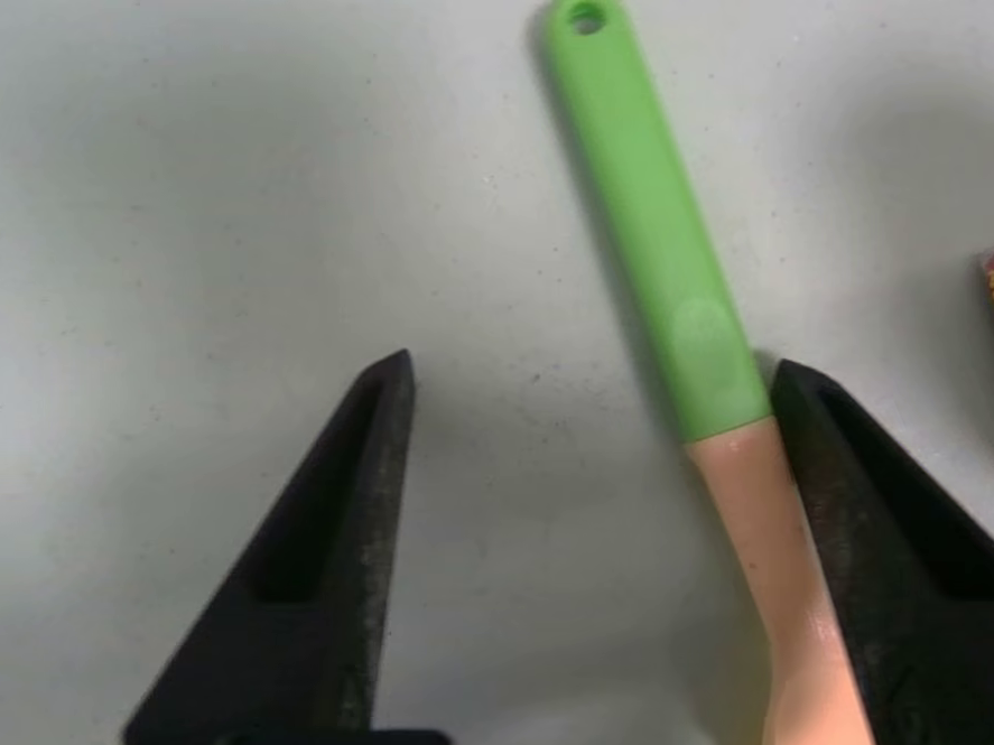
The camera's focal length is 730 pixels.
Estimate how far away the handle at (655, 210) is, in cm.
12.4
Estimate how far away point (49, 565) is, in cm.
13.2
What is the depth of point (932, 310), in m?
0.128
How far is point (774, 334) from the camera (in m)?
0.128
